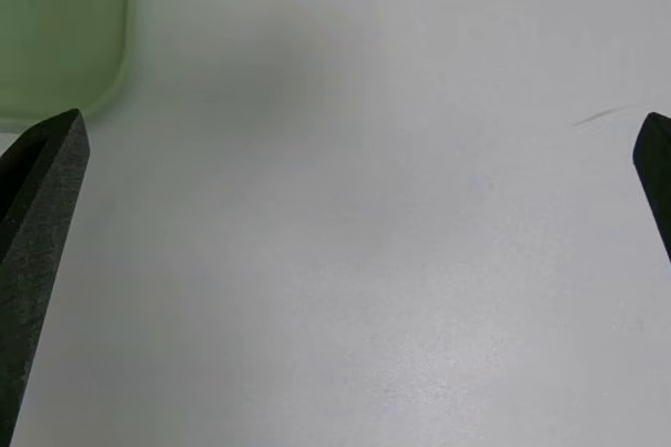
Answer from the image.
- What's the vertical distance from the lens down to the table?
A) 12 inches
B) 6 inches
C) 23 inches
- A
